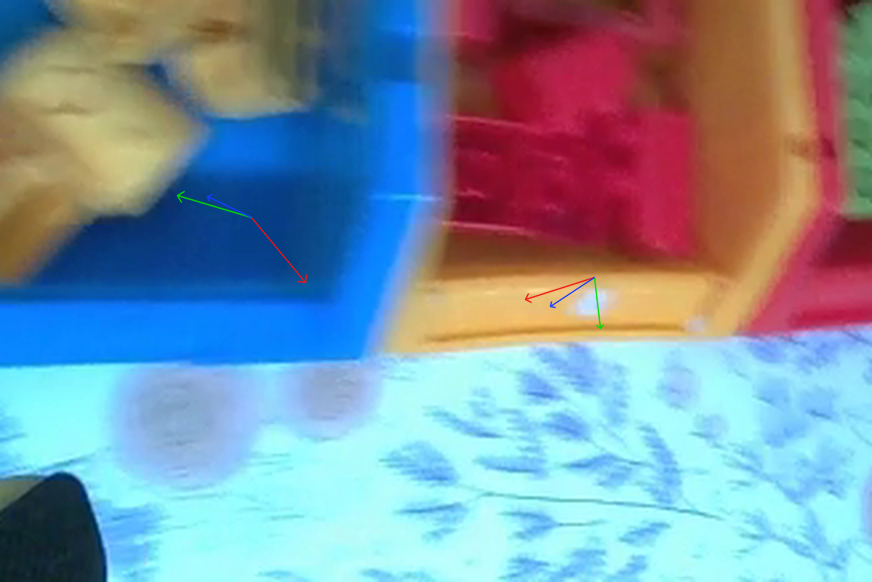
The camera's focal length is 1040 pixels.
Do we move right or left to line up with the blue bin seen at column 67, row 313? Left.
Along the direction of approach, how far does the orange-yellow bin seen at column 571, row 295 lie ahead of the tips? 0.186 m.
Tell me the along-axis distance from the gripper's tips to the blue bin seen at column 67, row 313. 0.130 m.
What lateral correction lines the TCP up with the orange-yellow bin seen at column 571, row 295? 0.005 m to the left.
